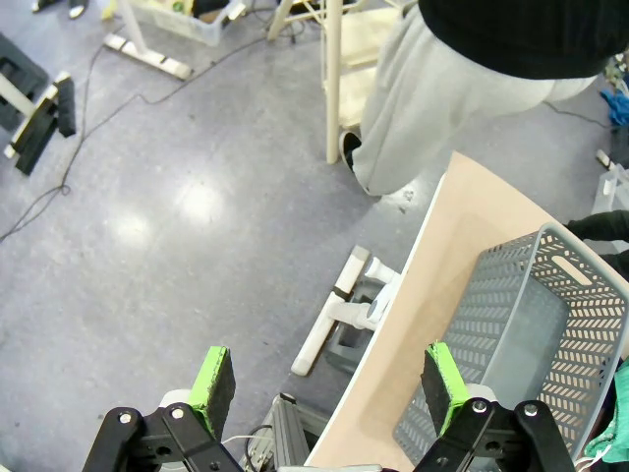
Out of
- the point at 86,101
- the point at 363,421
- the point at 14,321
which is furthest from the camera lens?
the point at 86,101

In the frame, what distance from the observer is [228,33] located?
53.96 inches

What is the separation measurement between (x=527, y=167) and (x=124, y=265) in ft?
5.969

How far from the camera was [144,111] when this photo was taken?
127.4 cm

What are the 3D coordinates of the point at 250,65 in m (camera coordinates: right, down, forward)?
(-0.276, -0.735, 1.358)

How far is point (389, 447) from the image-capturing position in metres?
0.391

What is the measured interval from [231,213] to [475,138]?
1.114m

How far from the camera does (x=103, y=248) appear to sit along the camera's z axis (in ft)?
3.887

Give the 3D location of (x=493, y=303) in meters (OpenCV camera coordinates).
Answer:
(0.191, 0.067, 0.346)

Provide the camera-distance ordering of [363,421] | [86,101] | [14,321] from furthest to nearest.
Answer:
[86,101], [14,321], [363,421]

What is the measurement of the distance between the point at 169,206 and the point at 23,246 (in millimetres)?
709

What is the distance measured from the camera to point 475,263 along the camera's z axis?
1.434 feet

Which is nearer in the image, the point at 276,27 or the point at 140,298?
the point at 140,298

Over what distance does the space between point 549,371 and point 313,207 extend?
1.000 m

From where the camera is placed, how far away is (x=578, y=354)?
391 mm

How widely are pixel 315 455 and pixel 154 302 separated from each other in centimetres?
99.6

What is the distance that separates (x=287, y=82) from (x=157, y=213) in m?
0.737

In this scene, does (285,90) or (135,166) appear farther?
(285,90)

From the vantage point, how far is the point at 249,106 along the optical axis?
132.9cm

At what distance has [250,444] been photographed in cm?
112.2

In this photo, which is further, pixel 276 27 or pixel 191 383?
pixel 276 27

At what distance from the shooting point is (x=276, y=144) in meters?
1.321

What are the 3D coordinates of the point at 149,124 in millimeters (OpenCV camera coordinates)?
(-664, -464, 1270)
